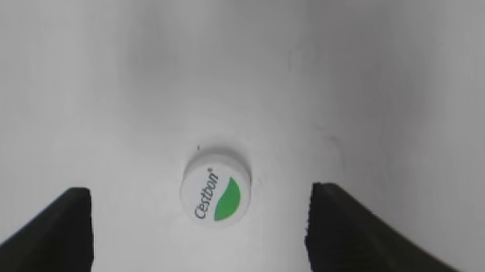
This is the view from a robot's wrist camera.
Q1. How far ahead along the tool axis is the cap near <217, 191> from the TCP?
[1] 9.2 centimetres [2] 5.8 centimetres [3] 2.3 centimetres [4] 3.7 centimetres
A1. [2]

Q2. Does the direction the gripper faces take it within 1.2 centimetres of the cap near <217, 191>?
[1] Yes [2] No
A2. [2]

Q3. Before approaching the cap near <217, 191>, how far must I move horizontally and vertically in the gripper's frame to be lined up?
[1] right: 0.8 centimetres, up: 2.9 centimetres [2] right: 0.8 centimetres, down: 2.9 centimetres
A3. [2]

